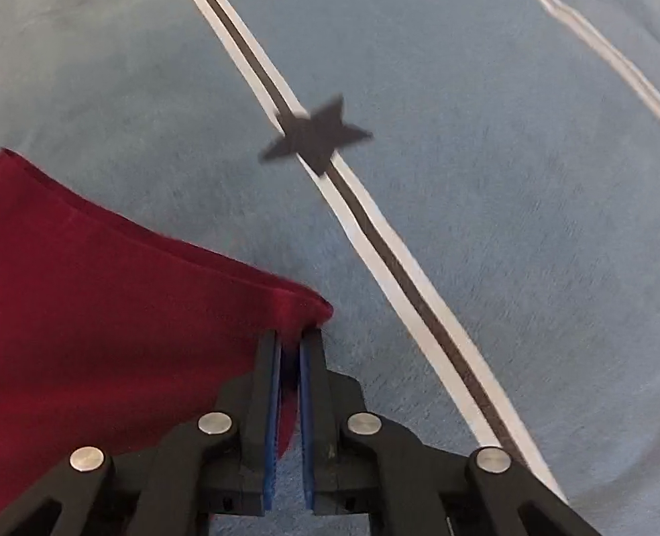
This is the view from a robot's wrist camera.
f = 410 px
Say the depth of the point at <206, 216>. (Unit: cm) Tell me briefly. Estimated at 14.5 cm.
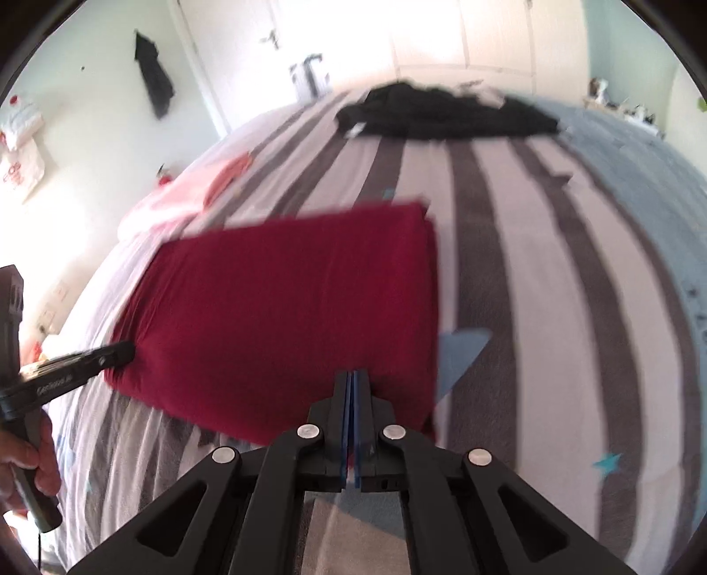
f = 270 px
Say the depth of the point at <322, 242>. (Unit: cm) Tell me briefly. Estimated at 20.3 cm.
